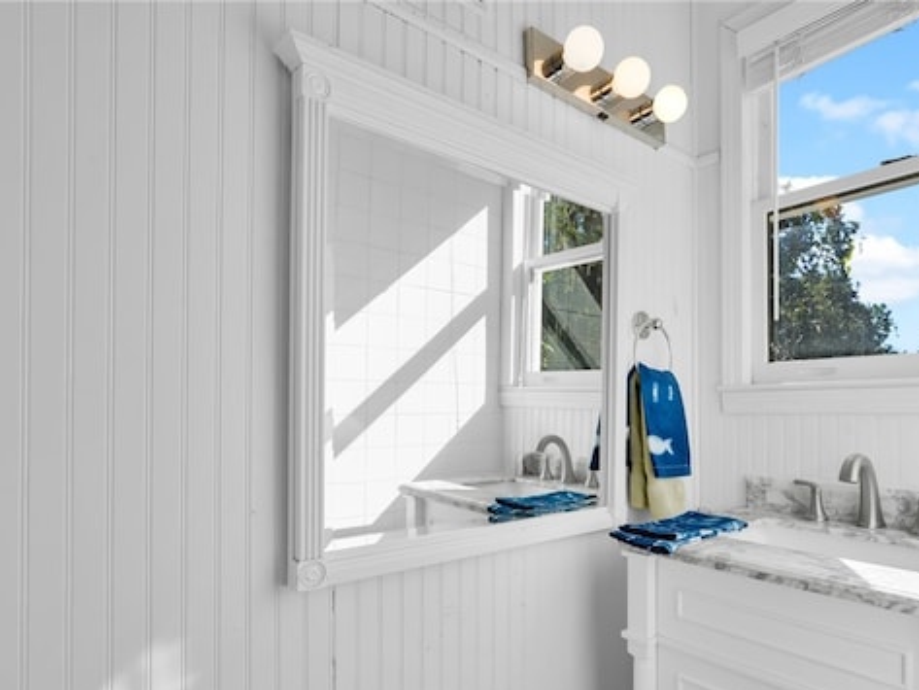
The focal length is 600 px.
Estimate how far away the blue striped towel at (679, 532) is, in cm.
134.8
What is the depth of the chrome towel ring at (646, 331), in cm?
160.2
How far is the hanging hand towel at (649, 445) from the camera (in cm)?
154.0
